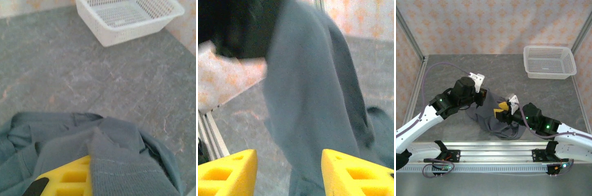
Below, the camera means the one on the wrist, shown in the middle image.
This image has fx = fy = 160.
**Hey, which is nearer the camera, the spot at pixel (377, 152) or the spot at pixel (255, 122)?**
Measured from the camera, the closer of the spot at pixel (377, 152) and the spot at pixel (255, 122) is the spot at pixel (377, 152).

**Answer this for the image: the spot at pixel (257, 34) closer to the camera than the spot at pixel (206, 114)?**
yes

**From the camera, how far is the spot at pixel (294, 9)?**
The spot at pixel (294, 9) has a depth from the camera of 10.1 cm.

**Find the distance between the spot at pixel (226, 33) and the camera.**
Seen from the camera, the spot at pixel (226, 33) lies at a depth of 10.8 cm.

**How far back from the lens is the spot at pixel (289, 63)?**
Looking through the camera, the spot at pixel (289, 63) is about 11.7 cm away.

